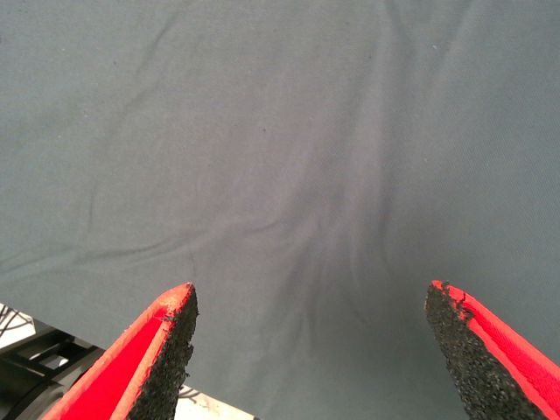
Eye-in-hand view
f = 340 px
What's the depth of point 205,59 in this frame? 20.1 cm.
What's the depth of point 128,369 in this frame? 6.6 cm.
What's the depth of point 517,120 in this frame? 19.4 cm.
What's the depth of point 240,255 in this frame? 22.3 cm.
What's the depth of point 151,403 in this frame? 6.8 cm.
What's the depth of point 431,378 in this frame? 22.8 cm.
